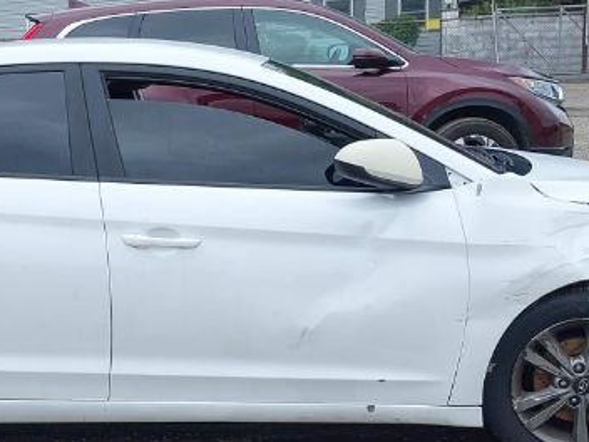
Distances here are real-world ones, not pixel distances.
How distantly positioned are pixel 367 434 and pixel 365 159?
1.36 m

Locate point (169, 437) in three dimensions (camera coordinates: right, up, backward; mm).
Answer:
(-549, -957, -5093)

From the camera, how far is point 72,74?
15.0 feet

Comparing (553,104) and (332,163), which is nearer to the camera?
(332,163)

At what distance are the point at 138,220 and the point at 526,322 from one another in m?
1.51

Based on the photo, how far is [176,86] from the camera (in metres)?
4.58

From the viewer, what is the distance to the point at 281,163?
4535 mm

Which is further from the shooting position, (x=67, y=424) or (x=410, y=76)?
(x=410, y=76)

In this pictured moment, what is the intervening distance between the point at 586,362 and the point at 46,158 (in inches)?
87.1

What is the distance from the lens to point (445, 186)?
14.9 ft

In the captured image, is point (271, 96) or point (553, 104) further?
point (553, 104)

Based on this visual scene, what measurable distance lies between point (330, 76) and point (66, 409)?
6161mm

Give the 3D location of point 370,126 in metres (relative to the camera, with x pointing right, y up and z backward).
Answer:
(0.29, 0.36, -4.64)

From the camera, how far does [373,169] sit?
4.37 m

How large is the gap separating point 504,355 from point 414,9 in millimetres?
32464

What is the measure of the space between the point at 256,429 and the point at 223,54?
1.66 meters

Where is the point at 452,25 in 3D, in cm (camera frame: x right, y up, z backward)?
(414, 513, -3208)

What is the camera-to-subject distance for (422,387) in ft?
14.8

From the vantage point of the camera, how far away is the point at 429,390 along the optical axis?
450 cm

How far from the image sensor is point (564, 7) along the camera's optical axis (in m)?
32.4

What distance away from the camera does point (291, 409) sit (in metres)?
4.46
